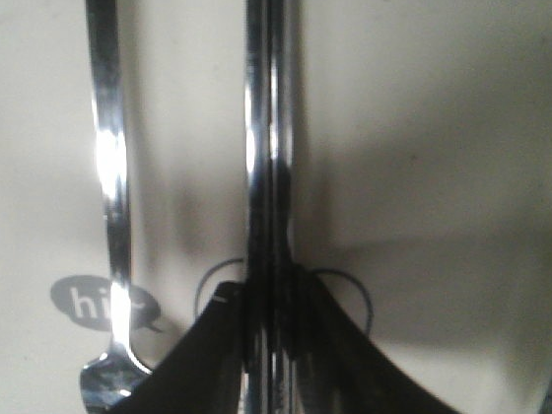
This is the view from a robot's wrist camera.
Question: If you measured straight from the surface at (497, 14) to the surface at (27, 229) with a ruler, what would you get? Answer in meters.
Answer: 0.125

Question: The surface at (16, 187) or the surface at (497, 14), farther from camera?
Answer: surface at (16, 187)

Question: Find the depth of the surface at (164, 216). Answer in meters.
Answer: 0.125

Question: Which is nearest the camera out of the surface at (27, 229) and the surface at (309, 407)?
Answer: surface at (309, 407)

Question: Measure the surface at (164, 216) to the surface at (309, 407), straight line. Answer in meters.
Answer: 0.057

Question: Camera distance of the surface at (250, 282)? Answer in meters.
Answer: 0.119

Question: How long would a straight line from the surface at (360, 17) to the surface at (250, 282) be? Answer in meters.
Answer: 0.065

